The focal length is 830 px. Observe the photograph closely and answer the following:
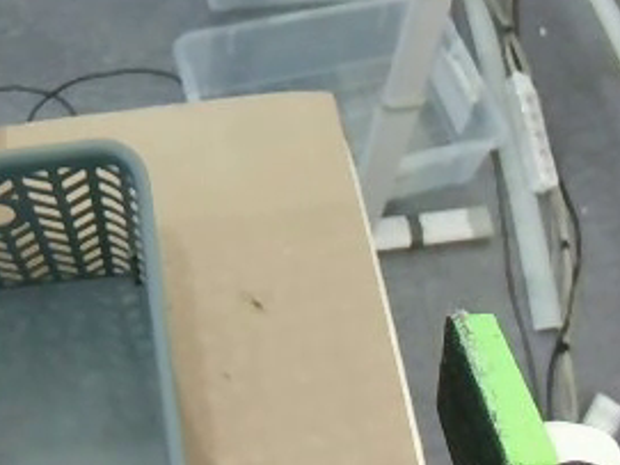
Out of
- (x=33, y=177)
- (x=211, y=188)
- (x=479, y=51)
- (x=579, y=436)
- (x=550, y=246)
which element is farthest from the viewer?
(x=479, y=51)

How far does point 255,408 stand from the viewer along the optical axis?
44.2 centimetres

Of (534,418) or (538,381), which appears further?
(538,381)

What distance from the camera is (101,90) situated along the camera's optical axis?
5.282 ft

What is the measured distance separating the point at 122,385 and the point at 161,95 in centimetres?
124.3

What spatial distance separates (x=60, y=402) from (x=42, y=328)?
44 millimetres

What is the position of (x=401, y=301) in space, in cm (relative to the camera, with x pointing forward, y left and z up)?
(148.3, -16.4, -12.3)

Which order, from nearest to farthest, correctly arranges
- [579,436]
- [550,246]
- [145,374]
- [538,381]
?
1. [579,436]
2. [145,374]
3. [538,381]
4. [550,246]

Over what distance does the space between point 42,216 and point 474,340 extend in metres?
0.318

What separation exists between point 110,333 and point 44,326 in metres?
0.038

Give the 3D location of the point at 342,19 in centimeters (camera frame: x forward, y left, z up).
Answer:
(158.7, -6.6, 41.2)

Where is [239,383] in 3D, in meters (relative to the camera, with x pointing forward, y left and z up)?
(0.447, 0.037, -0.082)

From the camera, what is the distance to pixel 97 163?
369 millimetres

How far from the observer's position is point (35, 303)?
454 mm

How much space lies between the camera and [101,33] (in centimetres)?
167.7

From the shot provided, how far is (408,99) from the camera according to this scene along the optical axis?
3.516 feet

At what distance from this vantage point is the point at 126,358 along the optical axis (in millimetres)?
446

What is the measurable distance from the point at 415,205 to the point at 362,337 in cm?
111.4

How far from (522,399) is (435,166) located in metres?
1.371

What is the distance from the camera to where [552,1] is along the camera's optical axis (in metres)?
1.828

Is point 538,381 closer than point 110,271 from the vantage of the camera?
No

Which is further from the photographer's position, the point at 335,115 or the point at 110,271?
the point at 335,115

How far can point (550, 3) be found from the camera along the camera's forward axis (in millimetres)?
1823
